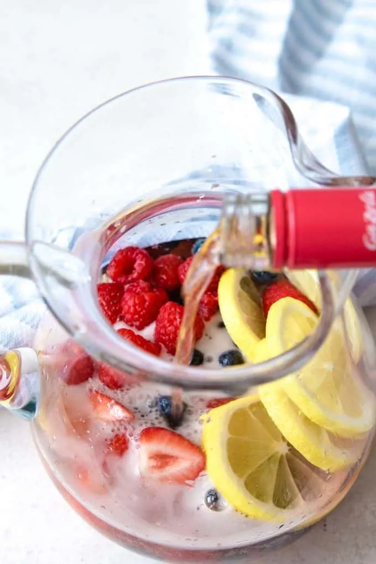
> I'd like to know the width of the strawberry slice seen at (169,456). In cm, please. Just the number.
2.8
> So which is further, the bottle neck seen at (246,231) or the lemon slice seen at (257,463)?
lemon slice
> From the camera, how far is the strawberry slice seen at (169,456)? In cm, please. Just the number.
45.8
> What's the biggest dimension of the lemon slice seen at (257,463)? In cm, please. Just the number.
5.7
